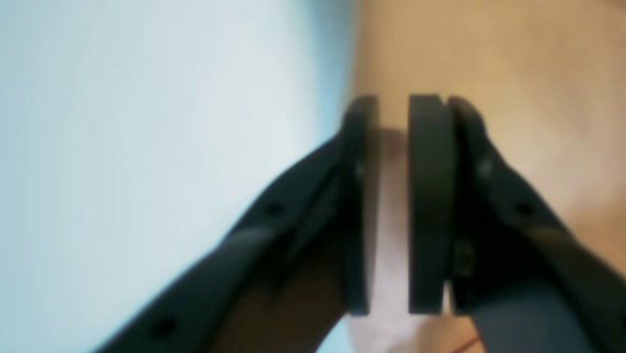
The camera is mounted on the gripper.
Q1. Depth reading at the surface at column 509, row 327?
A: 8.1 cm
B: 4.1 cm
A1. A: 8.1 cm

Q2. Let me know the depth of the surface at column 38, row 286.
A: 19.7 cm
B: 35.2 cm
C: 11.0 cm
A2. A: 19.7 cm

Q3. please estimate depth for the surface at column 435, row 191
A: 4.4 cm
B: 12.7 cm
C: 9.0 cm
D: 6.3 cm
A3. C: 9.0 cm

Q4. Between the surface at column 38, row 286 and the surface at column 179, row 227, what's the distance?
A: 5.9 cm
B: 3.9 cm
C: 1.7 cm
D: 2.5 cm
A4. A: 5.9 cm

Q5. In this picture, how far from the camera is the surface at column 153, row 172?
A: 11.0 cm
B: 30.1 cm
C: 49.9 cm
D: 18.2 cm
A5. D: 18.2 cm

Q6. Estimate depth: the surface at column 10, row 70.
A: 20.8 cm
B: 38.5 cm
C: 131.3 cm
D: 71.1 cm
A6. A: 20.8 cm

Q7. Need depth of the surface at column 85, row 314 from the camera.
A: 31.6 cm
B: 11.2 cm
C: 6.7 cm
D: 18.8 cm
A7. D: 18.8 cm

Q8. How far off is the surface at column 179, row 227 from whoever took this picture?
A: 9.3 cm
B: 17.6 cm
C: 63.6 cm
D: 33.5 cm
A8. B: 17.6 cm

